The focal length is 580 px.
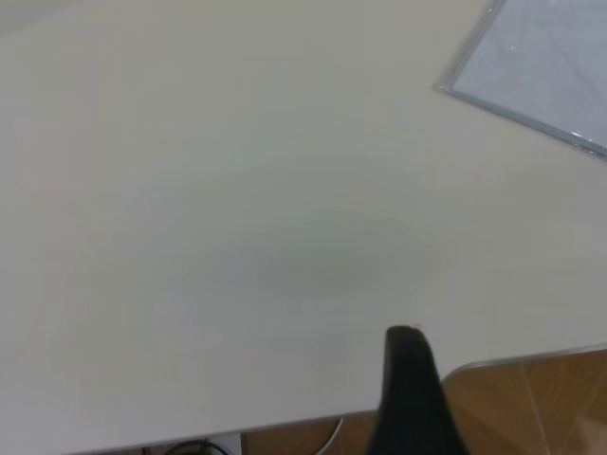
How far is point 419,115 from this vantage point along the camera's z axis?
54.7 cm

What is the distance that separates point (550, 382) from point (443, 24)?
0.695 meters

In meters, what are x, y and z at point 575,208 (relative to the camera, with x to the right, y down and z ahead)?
(0.226, -0.023, 0.499)

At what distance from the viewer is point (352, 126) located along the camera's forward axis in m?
0.544

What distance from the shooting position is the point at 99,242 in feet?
1.643

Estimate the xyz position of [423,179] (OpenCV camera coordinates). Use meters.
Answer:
(0.101, -0.049, 0.516)

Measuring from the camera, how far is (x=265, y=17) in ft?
1.988

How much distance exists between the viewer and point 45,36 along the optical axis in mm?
607

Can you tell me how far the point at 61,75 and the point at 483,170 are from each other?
41.9 cm

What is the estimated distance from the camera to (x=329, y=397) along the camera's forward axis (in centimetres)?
43.8

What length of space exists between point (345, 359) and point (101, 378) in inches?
7.43

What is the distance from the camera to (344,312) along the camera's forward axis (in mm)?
465

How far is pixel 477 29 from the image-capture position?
585 mm

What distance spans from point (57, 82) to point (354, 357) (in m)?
0.398

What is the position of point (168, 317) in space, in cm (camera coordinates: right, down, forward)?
(-11.4, 6.7, 46.9)

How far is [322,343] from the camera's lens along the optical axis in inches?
17.92

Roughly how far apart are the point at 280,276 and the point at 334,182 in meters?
0.101

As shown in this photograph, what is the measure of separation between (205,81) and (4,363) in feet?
1.014
